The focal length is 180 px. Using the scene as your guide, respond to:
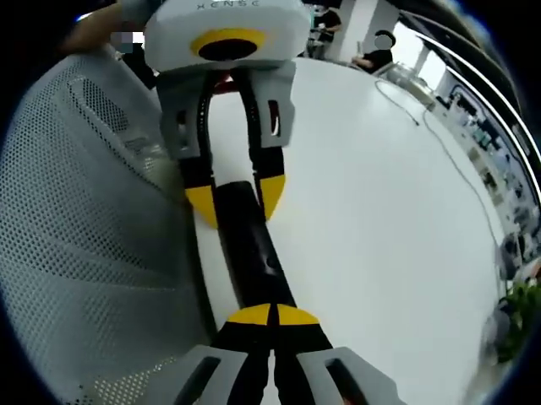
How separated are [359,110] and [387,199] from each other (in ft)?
0.805

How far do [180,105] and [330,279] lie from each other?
18.0 centimetres

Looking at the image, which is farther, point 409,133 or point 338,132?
point 409,133

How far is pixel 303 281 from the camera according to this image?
0.484 ft

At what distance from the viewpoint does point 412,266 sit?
0.161 metres

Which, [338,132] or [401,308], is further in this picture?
[338,132]

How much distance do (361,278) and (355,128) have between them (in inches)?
10.16

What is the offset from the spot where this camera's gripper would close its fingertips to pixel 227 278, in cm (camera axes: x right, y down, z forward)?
(-4.8, -0.3, 1.4)

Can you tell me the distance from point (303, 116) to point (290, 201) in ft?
0.581

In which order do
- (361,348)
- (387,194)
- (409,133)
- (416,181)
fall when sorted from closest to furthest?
(361,348), (387,194), (416,181), (409,133)

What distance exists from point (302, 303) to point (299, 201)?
10.1 cm

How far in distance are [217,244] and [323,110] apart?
30.0cm

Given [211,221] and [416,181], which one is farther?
[416,181]

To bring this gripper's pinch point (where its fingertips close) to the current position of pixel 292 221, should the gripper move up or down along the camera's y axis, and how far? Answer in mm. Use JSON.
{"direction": "up", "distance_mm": 50}

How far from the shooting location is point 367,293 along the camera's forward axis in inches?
5.72

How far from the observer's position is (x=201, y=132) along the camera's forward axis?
10.3 cm

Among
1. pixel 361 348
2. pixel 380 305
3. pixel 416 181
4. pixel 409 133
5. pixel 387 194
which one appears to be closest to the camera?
pixel 361 348

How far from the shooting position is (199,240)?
15.4cm

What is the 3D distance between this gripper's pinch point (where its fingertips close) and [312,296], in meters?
0.032

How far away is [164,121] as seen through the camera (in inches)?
3.48

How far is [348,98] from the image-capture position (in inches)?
13.41

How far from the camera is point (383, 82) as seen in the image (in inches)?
22.73

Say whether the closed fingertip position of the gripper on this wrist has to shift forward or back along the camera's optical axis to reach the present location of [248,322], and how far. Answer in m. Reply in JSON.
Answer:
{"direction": "back", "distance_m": 0.050}

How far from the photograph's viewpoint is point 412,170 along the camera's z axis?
0.802 ft

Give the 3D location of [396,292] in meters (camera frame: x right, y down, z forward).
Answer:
(0.137, 0.083, 0.146)

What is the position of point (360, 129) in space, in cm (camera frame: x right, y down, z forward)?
(16.5, -16.1, 27.2)

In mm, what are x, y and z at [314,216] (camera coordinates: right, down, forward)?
(44, 0, 178)
